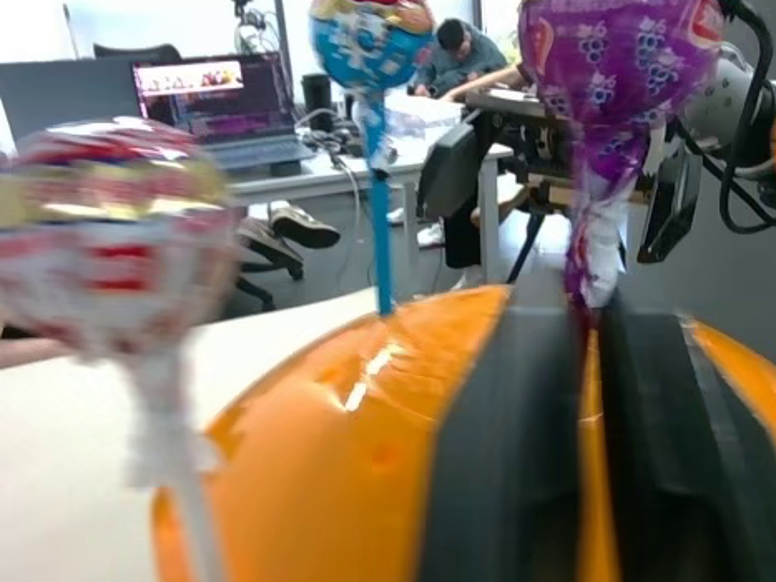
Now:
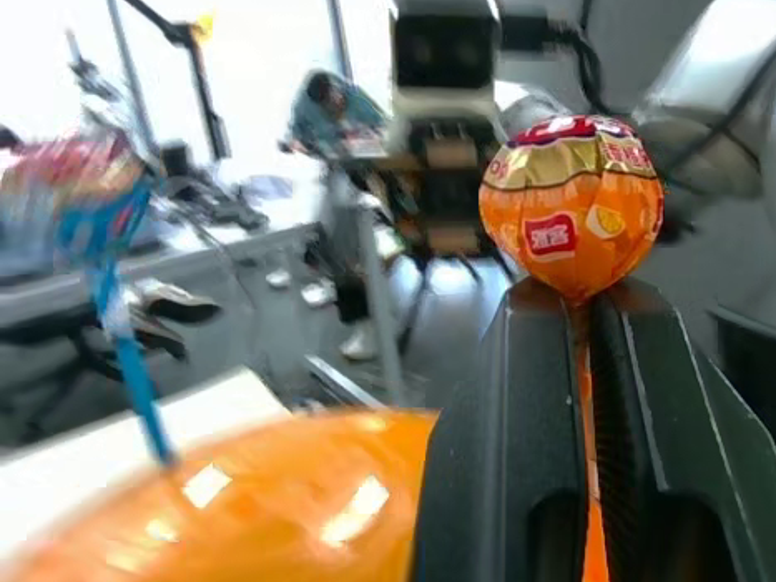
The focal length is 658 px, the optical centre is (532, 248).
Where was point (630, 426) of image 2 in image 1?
on the gripper
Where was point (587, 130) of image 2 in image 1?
moved
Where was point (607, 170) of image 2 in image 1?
moved
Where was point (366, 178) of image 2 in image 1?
moved
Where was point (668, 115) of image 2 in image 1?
out of view
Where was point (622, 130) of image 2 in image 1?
moved
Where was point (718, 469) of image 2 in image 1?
on the gripper
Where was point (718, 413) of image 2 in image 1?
on the gripper
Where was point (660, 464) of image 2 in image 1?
on the gripper
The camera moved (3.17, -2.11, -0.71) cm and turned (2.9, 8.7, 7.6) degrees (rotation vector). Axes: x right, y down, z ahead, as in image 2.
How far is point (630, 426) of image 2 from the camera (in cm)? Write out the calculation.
Match in image 1: it moves with the camera, so can't triangulate
Estimated depth ≈ 6.7 cm
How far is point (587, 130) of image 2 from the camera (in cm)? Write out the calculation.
Match in image 1: it moved, so can't triangulate
Estimated depth ≈ 9.3 cm
